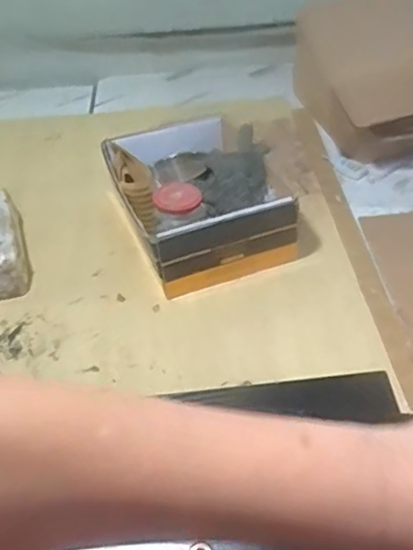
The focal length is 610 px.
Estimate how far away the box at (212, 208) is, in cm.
94.8
